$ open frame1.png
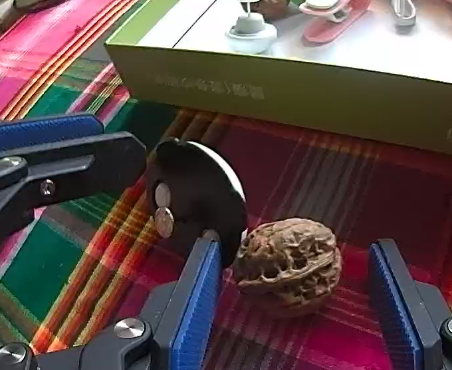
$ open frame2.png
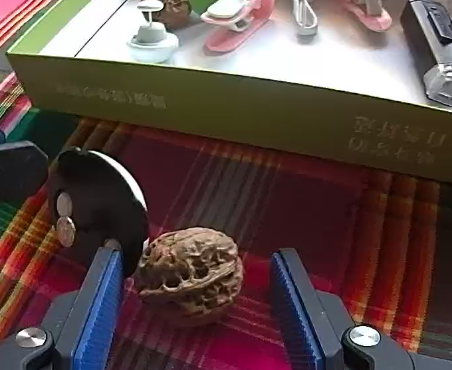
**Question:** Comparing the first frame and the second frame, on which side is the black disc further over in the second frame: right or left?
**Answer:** left

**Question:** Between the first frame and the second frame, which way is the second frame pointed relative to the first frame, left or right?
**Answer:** right

